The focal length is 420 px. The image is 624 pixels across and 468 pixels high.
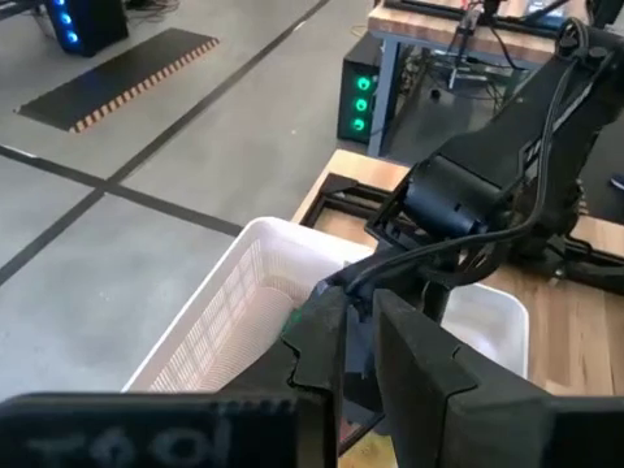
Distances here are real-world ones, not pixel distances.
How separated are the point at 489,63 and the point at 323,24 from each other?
8.535 feet

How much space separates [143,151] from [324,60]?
158.7 centimetres

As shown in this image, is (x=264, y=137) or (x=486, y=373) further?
(x=264, y=137)

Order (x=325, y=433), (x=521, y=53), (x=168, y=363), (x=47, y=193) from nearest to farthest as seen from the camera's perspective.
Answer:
(x=325, y=433), (x=168, y=363), (x=521, y=53), (x=47, y=193)

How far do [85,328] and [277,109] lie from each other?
1.712 metres

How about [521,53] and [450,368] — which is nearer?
[450,368]

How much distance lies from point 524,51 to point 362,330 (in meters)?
1.496

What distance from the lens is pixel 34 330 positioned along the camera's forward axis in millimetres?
1562

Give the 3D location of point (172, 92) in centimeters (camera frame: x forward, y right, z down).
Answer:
(279.0, -91.3, -92.5)

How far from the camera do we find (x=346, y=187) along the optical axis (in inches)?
32.05

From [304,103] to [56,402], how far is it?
9.411 feet

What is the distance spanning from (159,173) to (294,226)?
1.932m

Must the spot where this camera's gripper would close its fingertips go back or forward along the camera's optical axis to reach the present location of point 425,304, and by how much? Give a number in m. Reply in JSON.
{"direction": "forward", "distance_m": 0.163}

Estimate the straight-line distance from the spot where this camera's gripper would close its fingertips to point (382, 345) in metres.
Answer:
0.016

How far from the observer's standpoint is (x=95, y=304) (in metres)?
1.650

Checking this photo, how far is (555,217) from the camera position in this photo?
0.603 meters

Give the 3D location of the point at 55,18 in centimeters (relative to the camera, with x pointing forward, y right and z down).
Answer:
(289.6, -173.8, -145.9)

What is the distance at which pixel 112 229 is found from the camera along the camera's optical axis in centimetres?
193.0

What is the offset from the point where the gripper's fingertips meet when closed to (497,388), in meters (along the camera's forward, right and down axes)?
(-0.050, 0.013, 0.002)

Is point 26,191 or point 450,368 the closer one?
point 450,368

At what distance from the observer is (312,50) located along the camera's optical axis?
331.8cm

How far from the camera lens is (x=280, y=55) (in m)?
3.237

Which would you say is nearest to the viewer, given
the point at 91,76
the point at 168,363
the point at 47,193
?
the point at 168,363

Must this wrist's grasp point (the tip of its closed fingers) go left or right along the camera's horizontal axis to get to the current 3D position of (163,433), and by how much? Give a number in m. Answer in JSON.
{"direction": "left", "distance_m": 0.026}

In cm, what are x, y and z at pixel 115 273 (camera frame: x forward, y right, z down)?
(175.9, -81.2, 16.4)

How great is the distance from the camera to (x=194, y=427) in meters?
0.036

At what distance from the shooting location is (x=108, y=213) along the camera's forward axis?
1997mm
